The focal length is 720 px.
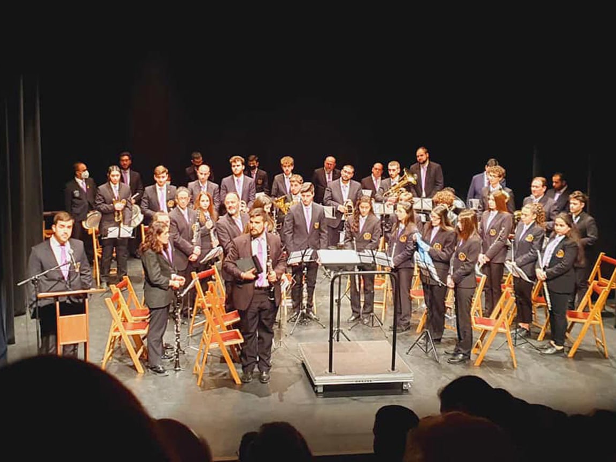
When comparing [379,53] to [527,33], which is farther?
[379,53]

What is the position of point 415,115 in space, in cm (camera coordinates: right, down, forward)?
(223, -239, 1497)

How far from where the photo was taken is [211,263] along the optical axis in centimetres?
1011

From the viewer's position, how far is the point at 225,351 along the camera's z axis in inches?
284

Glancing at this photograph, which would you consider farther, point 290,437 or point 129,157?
point 129,157

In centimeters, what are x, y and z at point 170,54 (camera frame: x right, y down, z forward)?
(-264, -339, 1390)

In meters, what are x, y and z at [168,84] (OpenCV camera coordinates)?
(-2.71, -2.85, 14.05)

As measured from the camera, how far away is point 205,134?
14.7 m

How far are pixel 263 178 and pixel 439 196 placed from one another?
525 centimetres

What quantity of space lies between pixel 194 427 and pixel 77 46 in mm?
8929

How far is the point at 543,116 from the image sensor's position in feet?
42.8

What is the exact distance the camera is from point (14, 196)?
9.37 metres

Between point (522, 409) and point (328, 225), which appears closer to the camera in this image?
point (522, 409)

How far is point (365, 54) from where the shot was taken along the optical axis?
47.8 ft

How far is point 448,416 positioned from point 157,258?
20.3 feet

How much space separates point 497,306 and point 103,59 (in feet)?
29.3

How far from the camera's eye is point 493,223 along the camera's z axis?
9126 mm

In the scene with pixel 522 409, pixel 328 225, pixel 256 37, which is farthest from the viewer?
pixel 256 37

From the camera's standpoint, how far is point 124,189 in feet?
37.3

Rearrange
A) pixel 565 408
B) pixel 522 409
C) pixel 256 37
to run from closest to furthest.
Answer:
pixel 522 409, pixel 565 408, pixel 256 37

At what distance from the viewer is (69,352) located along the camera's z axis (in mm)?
7367

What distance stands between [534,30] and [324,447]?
8.09m

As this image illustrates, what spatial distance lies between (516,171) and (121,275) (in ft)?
25.8
